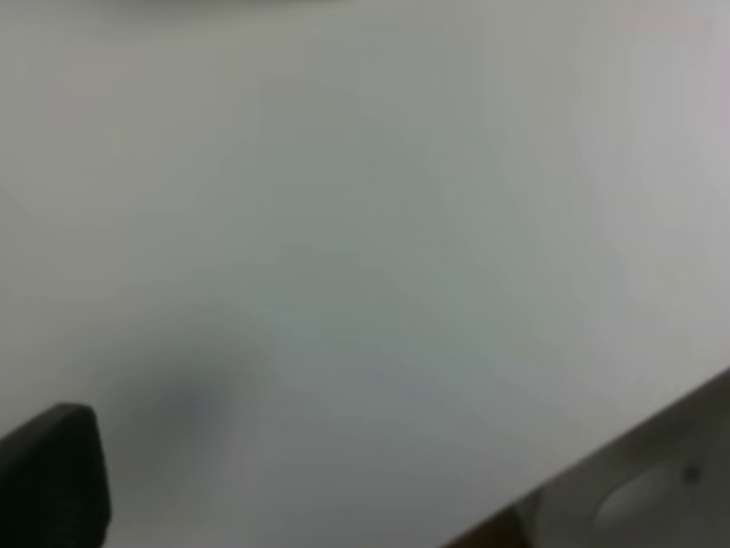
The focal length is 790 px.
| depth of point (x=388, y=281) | 25 centimetres |
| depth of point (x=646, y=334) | 29 centimetres |
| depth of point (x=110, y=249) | 23 centimetres |
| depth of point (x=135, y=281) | 23 centimetres |
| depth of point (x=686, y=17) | 26 centimetres |
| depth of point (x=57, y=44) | 22 centimetres |
